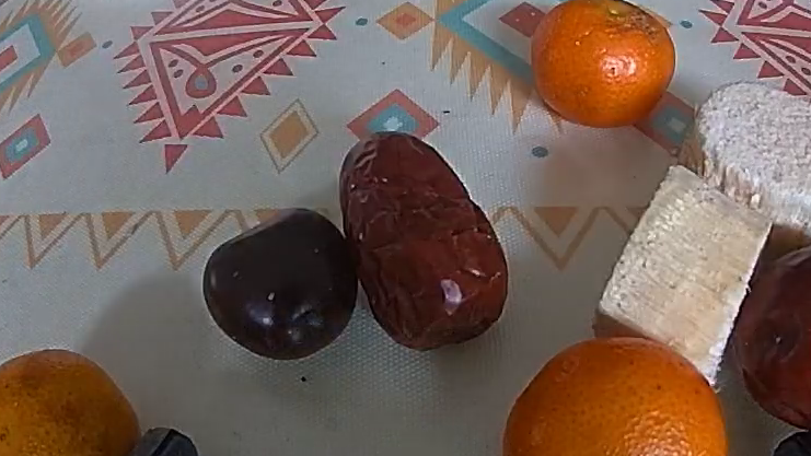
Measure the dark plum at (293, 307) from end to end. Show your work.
Actual size ≈ 2.4 cm
Edges: (253, 228), (317, 352)
Size in pixels = √((317 - 253)² + (352 - 228)²) = 140 px
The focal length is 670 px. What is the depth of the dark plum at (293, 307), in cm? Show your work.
Depth = focal length · actual size / size in pixels = 670 · 2.4 / 140 = 11.5 cm
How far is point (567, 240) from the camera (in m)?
0.14
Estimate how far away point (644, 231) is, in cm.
10.6
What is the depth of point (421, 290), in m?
0.11
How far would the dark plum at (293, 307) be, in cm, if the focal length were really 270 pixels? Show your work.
Depth = focal length · actual size / size in pixels = 270 · 2.4 / 140 = 4.6 cm
